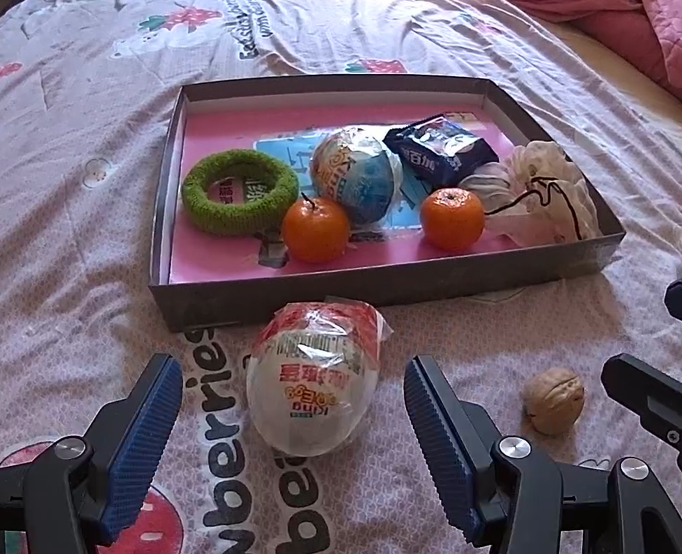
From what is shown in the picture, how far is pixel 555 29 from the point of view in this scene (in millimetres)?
670

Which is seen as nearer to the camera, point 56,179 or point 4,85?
point 56,179

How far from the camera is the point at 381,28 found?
0.513 meters

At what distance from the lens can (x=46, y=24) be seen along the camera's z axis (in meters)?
0.488

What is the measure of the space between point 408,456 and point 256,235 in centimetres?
15.8

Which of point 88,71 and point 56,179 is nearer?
point 56,179

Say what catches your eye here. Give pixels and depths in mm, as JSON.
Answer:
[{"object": "tray", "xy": [372, 288], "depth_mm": 224}, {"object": "wrapped egg", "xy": [312, 377], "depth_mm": 158}]

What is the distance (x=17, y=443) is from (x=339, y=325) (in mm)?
166

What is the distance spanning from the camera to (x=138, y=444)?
0.081 metres

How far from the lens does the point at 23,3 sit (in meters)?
0.576

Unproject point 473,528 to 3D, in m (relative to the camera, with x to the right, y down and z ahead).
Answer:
(0.025, 0.046, 0.067)

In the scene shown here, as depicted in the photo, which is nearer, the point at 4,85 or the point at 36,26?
the point at 4,85

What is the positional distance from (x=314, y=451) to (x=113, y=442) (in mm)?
96

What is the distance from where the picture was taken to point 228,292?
0.205 metres

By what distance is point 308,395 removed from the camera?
15.5 cm

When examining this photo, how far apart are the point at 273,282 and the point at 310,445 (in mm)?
81

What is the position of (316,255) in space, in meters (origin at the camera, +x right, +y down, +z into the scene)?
(-0.013, -0.012, 0.239)

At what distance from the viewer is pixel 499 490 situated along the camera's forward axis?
73 mm
